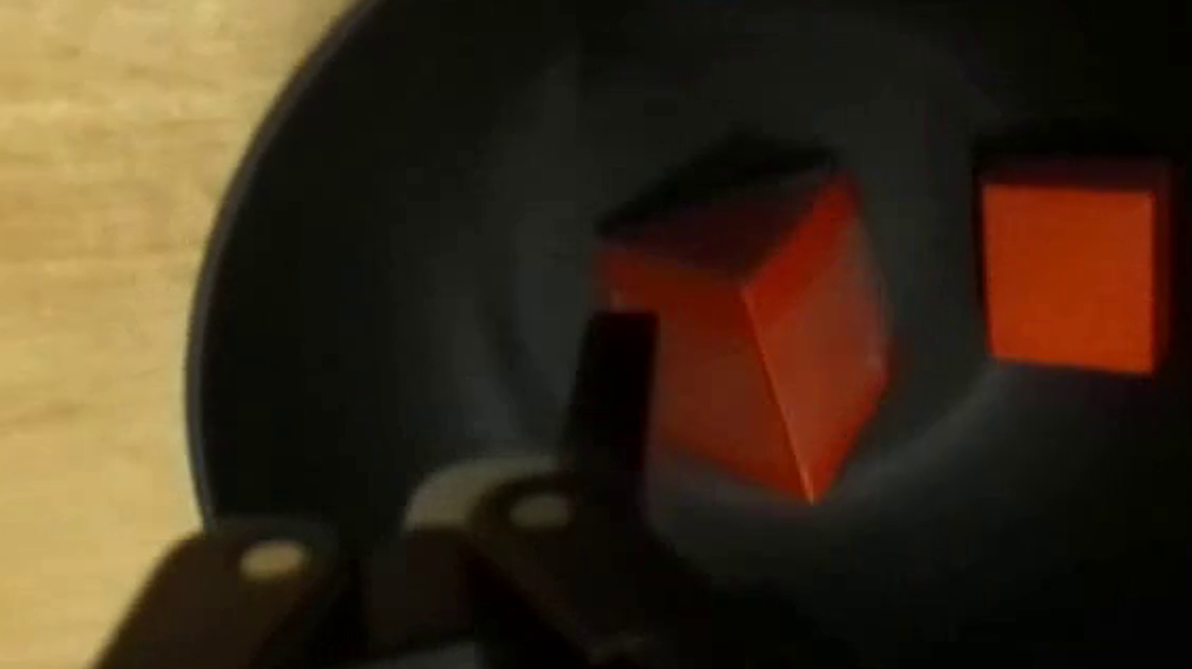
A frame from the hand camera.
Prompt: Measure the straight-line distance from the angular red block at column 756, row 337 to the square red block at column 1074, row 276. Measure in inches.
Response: The Euclidean distance from the angular red block at column 756, row 337 to the square red block at column 1074, row 276 measures 2.2 in.

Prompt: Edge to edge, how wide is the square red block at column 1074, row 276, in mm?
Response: Width-wise, the square red block at column 1074, row 276 comes in at 30 mm.

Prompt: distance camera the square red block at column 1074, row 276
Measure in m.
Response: Measured from the camera, the square red block at column 1074, row 276 is 0.253 m away.

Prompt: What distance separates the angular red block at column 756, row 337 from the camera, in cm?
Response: From the viewpoint of this photo, the angular red block at column 756, row 337 is 23.1 cm away.

